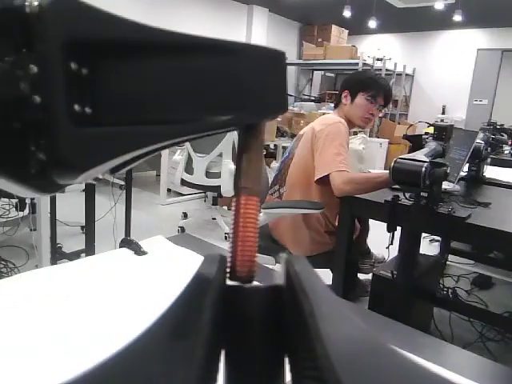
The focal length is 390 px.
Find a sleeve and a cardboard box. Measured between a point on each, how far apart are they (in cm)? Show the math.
Sleeve: pixel (331, 139), depth ≈ 147.8 cm
Cardboard box: pixel (334, 52), depth ≈ 524.9 cm
Offset across the image ≈ 167.2 cm
Depth offset = 524.9 - 147.8 = 377.1 cm
Straight-line distance = sqrt(offset across the image^2 + depth offset^2) = sqrt(167.2^2 + 377.1^2) = 412.5 cm
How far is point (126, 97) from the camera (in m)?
0.12
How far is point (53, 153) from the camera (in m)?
0.11
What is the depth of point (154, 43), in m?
0.12
